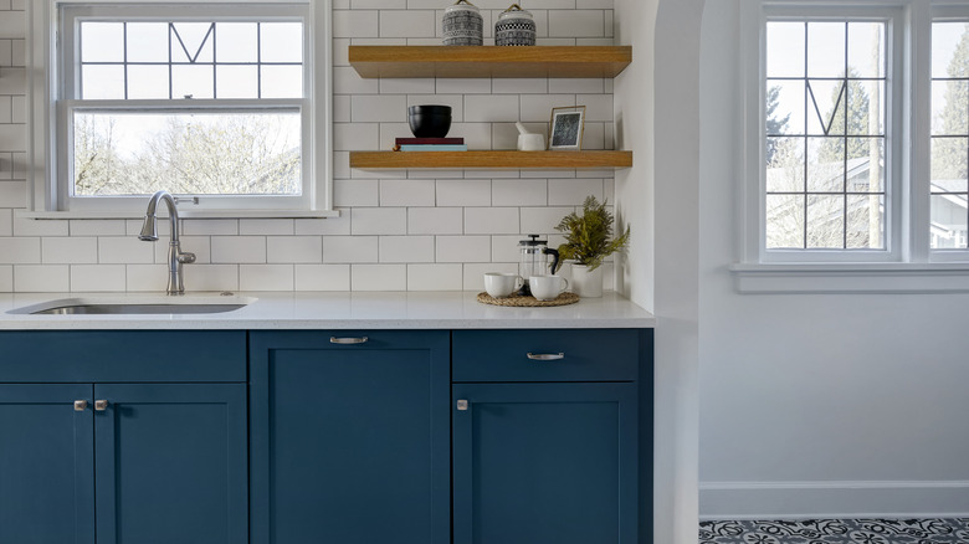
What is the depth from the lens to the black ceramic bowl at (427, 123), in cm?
262.9
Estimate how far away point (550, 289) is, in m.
2.502
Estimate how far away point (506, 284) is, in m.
2.559
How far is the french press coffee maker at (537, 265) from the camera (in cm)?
268.8
